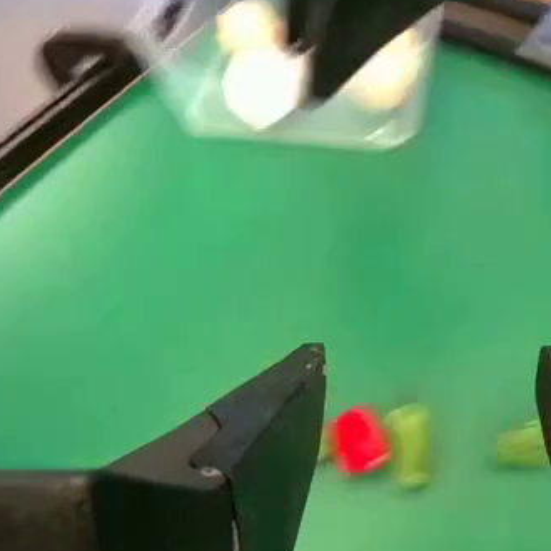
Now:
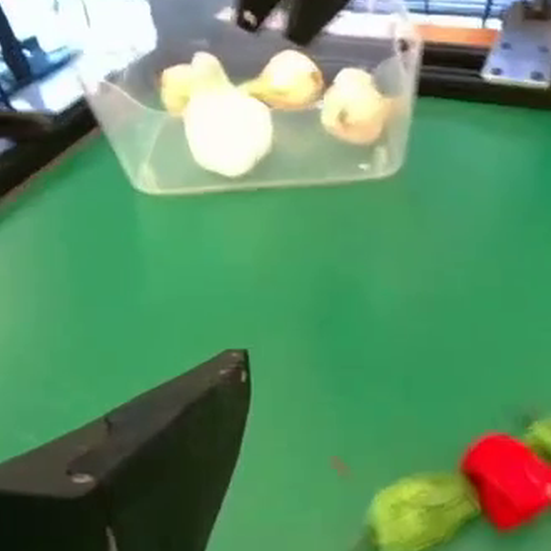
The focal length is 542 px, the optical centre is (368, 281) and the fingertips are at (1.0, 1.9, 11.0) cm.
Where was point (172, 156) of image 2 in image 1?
[217, 100]
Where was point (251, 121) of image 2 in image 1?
[282, 81]
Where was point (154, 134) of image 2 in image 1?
[204, 76]
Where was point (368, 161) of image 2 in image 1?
[383, 129]
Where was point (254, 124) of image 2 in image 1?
[285, 85]
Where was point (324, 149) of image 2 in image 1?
[345, 113]
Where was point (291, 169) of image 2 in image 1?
[316, 128]
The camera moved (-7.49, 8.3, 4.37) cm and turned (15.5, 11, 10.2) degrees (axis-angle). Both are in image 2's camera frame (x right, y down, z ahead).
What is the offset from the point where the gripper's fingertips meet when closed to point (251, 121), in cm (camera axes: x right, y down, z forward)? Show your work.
Same point in image 1: (282, 81)
Lens distortion: small
Corrected for the turn = (282, 81) rotated by (-15.5, -11, -10.2) degrees = (157, 257)
Disparity in y = 257 - 121 = 136 px
Pixels from centre = 257 - 281 = -24 px
Depth = (focal length * move down - pixels from centre * move ahead) / disparity = (542 * 8.3 - (-24) * 4.37) / 136 = (4498.6 - (-104.88)) / 136 = 4603.48 / 136 = 33.8 cm
Right of the camera = (x - centre x) * depth / focal length = (251 - 368) * 33.8 / 542 = -7.3 cm
Down from the camera = (y - centre y) * depth / focal length = (121 - 281) * 33.8 / 542 = -10.0 cm
Offset = (right, down, depth) - fingertips = (-7.3, -10.0, 33.8) - (1.0, 1.9, 11.0) = (-8.3, -11.9, 22.8) cm
Between the fingers? no
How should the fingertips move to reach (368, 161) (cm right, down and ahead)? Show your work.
Same point in image 1: (383, 129)
Lens distortion: small
Corrected for the turn = (383, 129) rotated by (-15.5, -11, -10.2) degrees = (266, 287)
Disparity in y = 287 - 161 = 126 px
Pixels from centre = 287 - 281 = 6 px
Depth = (focal length * move down - pixels from centre * move ahead) / disparity = (542 * 8.3 - 6 * 4.37) / 126 = (4498.6 - 26.22) / 126 = 4472.38 / 126 = 35.5 cm
Right of the camera = (x - centre x) * depth / focal length = (368 - 368) * 35.5 / 542 = 0.0 cm
Down from the camera = (y - centre y) * depth / focal length = (161 - 281) * 35.5 / 542 = -7.9 cm
Offset = (right, down, depth) - fingertips = (0.0, -7.9, 35.5) - (1.0, 1.9, 11.0) = (-1.0, -9.8, 24.5) cm
Between the fingers? no
